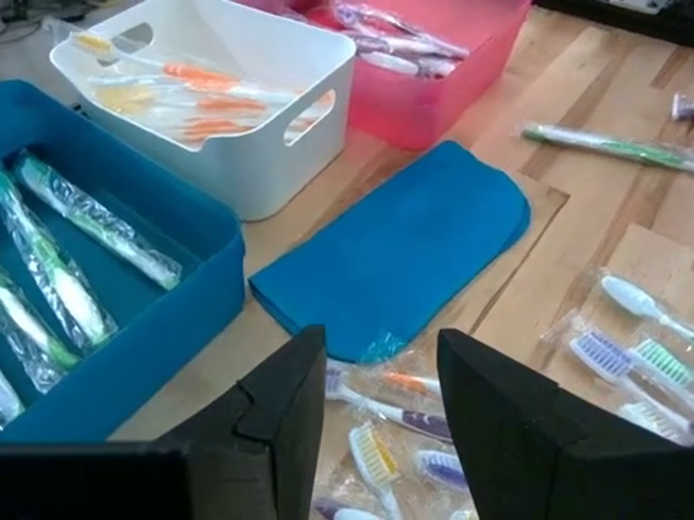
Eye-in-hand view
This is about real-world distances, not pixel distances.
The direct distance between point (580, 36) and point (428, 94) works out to 27 cm.
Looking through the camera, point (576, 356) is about 27 cm away.
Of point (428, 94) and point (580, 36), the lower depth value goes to point (428, 94).
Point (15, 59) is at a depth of 217 cm.
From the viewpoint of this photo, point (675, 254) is 31 cm away.
